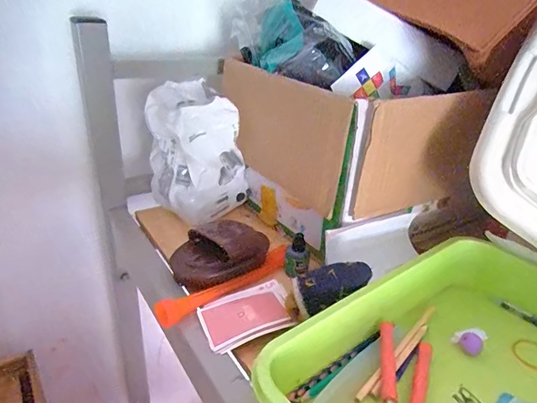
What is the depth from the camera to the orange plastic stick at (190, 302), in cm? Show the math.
Opposite edges: (155, 317), (284, 258)
True size across the view: about 17.6 cm
Size in the image = sqrt((284 - 155)^2 + (317 - 258)^2) = 142 px
Focal length: about 400 px
Depth = focal length * true size / size in the image = 400 * 17.6 / 142 = 49.6 cm
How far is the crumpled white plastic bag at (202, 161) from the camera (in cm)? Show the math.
Opposite edges: (186, 81), (204, 223)
True size across the view: about 22.4 cm
Size in the image = sqrt((204 - 186)^2 + (223 - 81)^2) = 143 px
Depth = focal length * true size / size in the image = 400 * 22.4 / 143 = 62.7 cm
